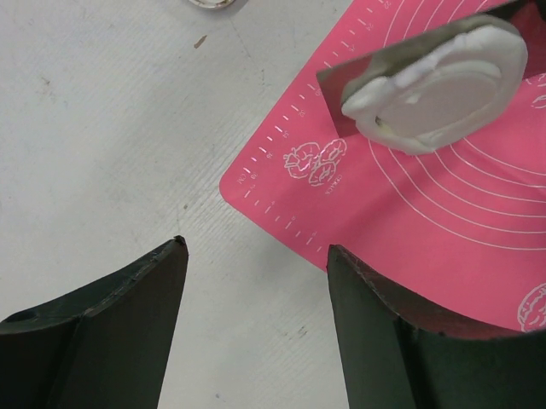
(1) What's the range from the camera to the point at column 514, row 260 in m? No need to be exact. Answer in JSON.
Solution: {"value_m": 0.27}
(2) Where along the depth axis is the point at column 447, row 326, counting from the camera in m? No need to be exact. Answer in JSON.
Solution: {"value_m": 0.07}
(3) Measure how far the point at column 160, row 116 and the point at column 295, row 77 are from each other. I need it in m. No need to be exact. Answer in JSON.
Solution: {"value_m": 0.10}
(4) Depth to the point at column 160, row 116, please. I need it in m. No need to be exact. Answer in JSON.
Solution: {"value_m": 0.28}
(5) In terms of depth, which comes first from the camera: the point at column 95, row 384 or the point at column 202, row 277? Answer in JSON.
Solution: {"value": "point at column 95, row 384"}
(6) Please tell me the depth of the point at column 295, row 77 as seen from the camera. I need it in m. No need to be exact. Answer in JSON.
Solution: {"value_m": 0.27}
(7) Give me the range from the camera to the point at column 275, row 19. I need it in m. No need to be exact. Answer in JSON.
Solution: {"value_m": 0.27}
